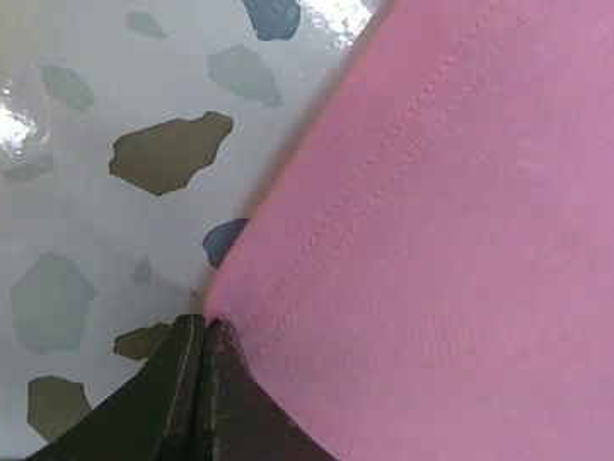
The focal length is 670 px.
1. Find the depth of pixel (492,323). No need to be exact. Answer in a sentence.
Pixel (492,323) sits about 6 inches away.
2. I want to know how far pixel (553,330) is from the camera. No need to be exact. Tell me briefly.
Around 6 inches.
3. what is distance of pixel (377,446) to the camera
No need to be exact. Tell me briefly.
Approximately 6 inches.
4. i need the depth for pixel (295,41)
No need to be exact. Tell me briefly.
5 inches from the camera.
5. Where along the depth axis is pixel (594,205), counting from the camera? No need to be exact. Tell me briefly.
Somewhere near 6 inches.
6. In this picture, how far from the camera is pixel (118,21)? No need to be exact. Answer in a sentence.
The depth is 5 inches.
